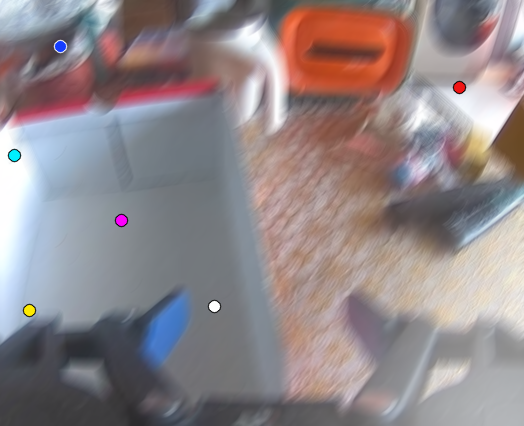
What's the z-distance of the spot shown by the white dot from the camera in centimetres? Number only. 27.5
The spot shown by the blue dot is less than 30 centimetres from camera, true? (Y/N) N
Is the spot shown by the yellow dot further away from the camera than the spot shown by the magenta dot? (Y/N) N
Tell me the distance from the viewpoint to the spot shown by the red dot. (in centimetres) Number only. 175.8
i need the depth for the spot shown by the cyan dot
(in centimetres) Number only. 27.5
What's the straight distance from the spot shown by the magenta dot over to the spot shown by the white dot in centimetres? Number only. 13.0
